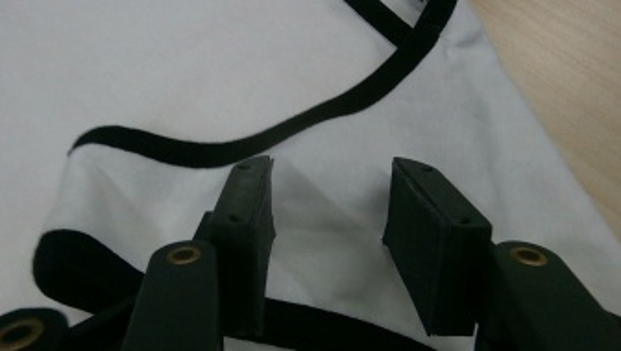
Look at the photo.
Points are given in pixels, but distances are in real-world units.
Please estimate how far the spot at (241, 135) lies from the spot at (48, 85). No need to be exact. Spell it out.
Eight centimetres.

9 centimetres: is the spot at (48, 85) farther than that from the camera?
Yes.

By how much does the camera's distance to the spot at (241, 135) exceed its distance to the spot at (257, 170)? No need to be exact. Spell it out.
Four centimetres.

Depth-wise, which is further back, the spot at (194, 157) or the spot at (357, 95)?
The spot at (357, 95).

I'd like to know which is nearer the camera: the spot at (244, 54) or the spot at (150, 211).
The spot at (150, 211).

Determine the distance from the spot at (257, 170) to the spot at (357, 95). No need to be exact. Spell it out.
Six centimetres.

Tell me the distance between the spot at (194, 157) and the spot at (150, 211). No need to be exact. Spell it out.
Two centimetres.

